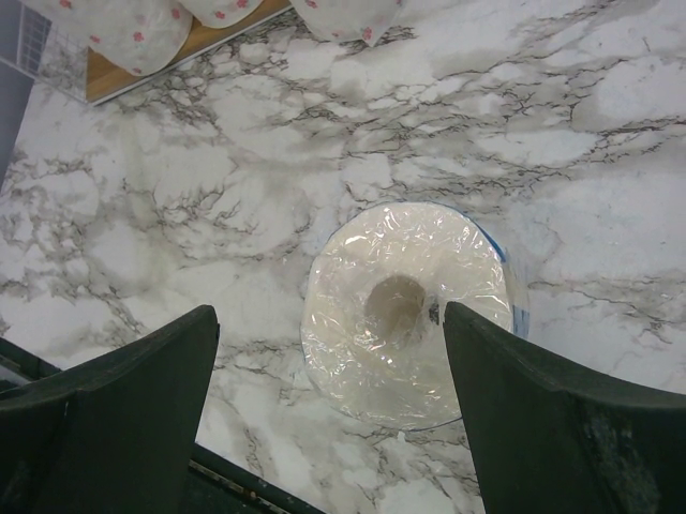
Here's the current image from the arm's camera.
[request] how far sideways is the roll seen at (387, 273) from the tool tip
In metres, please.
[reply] 0.027 to the right
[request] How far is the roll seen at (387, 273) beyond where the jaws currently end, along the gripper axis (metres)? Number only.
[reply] 0.046
